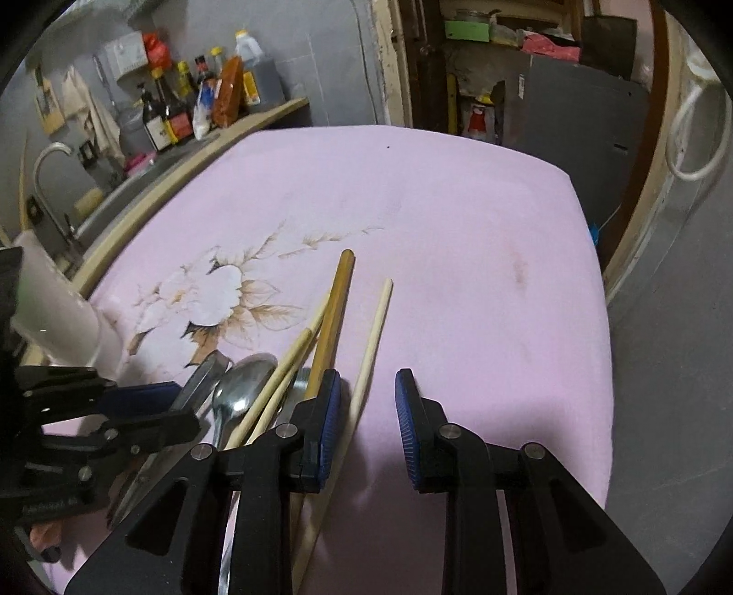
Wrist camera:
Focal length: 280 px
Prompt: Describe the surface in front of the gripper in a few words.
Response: A pale pink surface with a floral print

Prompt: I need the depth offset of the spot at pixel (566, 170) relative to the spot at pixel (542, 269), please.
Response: 23.9 inches

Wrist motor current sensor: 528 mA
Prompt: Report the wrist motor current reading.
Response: 528 mA

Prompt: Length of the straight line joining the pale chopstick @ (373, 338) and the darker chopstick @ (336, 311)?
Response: 1.0 inches

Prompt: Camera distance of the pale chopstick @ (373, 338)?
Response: 5.5 inches

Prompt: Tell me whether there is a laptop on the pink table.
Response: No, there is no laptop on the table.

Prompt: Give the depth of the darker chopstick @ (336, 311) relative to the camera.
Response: 5.8 inches

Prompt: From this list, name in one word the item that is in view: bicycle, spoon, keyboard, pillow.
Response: Spoon

